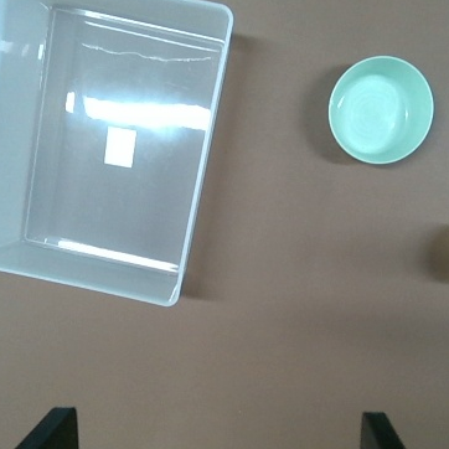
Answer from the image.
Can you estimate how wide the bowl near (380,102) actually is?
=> 120mm.
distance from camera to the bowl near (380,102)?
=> 588mm.
